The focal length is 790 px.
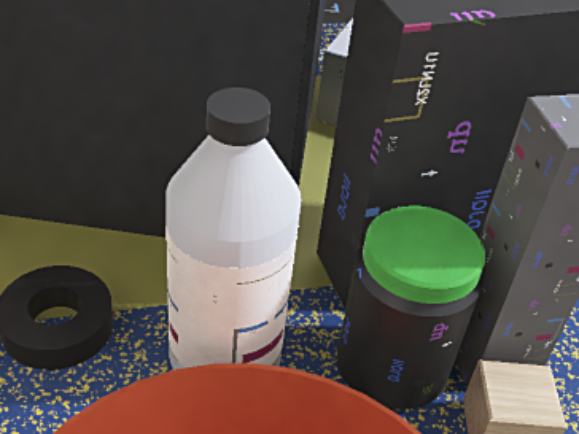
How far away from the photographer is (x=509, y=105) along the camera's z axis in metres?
0.45

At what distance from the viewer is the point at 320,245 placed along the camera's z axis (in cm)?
55.3

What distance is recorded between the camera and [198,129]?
0.50 metres

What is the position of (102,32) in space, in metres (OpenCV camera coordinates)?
(-0.109, -0.108, 0.459)

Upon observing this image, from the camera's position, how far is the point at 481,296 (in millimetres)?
459

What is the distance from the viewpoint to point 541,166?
0.39m

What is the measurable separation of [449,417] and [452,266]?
0.11m

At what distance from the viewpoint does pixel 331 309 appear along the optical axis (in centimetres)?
52.6

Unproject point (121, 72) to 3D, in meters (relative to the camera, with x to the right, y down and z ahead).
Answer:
(-0.101, -0.087, 0.476)

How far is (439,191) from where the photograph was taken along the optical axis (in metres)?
0.48

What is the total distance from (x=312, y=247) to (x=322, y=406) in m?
0.16

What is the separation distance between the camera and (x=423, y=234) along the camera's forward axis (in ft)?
1.40

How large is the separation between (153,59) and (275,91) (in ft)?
0.25
